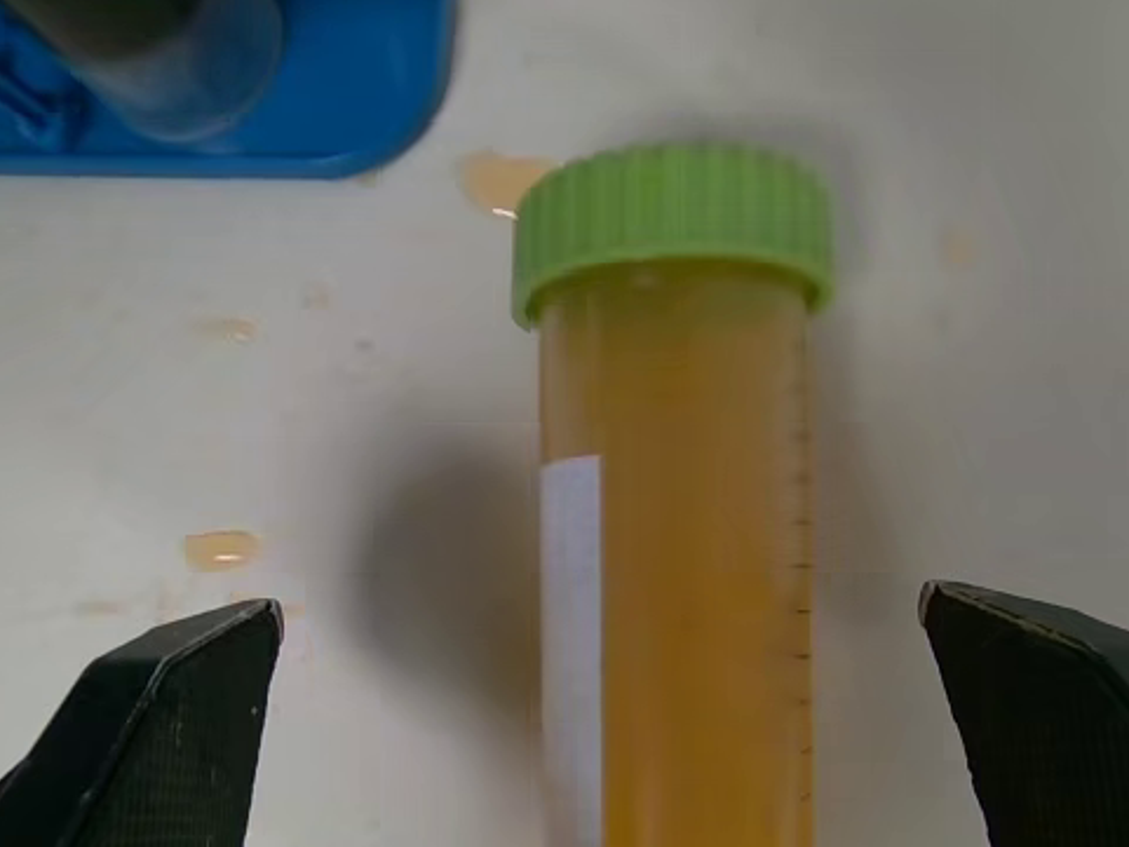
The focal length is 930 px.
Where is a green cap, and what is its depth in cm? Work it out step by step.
Position in the image: (747, 205)
Endpoints: (515, 240), (829, 220)
Size in the image = √((829 − 515)² + (240 − 220)²) = 315 px
True size ≈ 3.5 cm
Depth = focal length × true size / size in the image = 930 × 3.5 / 315 = 10.3 cm
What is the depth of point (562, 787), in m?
0.097
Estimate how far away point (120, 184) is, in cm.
13.3
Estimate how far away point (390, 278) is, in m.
0.128
